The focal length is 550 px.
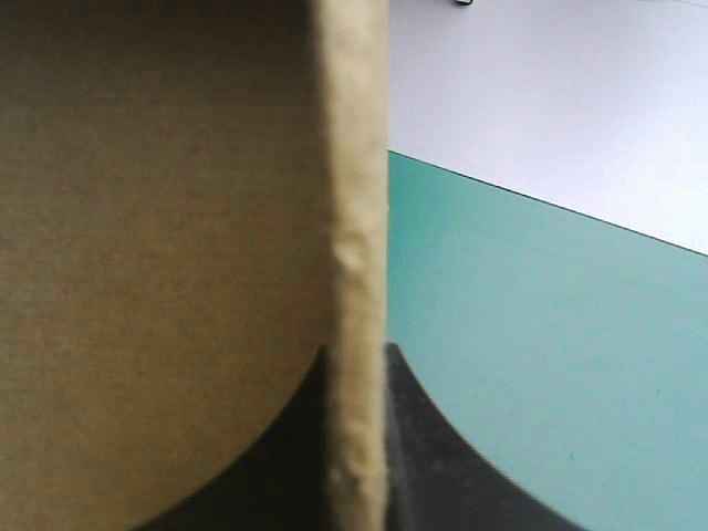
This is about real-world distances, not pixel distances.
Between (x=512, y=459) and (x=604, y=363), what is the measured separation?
4.35 inches

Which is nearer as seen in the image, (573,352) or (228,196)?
(228,196)

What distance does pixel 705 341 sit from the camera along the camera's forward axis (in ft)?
1.456

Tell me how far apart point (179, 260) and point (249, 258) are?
0.066 ft

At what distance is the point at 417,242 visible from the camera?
518 millimetres

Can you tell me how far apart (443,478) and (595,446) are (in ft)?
1.292

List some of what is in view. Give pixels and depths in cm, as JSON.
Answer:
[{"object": "box", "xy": [167, 278], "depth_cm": 16.1}]

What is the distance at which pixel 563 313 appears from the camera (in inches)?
18.36

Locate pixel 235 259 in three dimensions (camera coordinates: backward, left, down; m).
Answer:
(-0.160, 0.035, 0.006)

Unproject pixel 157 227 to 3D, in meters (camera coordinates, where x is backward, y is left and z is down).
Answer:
(-0.160, 0.057, -0.004)

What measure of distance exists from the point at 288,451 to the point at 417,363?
0.387 metres

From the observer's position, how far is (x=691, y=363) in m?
0.435

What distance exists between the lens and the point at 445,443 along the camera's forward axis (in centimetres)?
8.1

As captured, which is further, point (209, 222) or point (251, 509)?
point (209, 222)

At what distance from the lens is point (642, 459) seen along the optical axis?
0.399 metres

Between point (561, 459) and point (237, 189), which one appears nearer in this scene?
point (237, 189)

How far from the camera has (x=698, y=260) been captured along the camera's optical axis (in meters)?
0.484

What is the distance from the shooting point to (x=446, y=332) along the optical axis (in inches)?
18.33
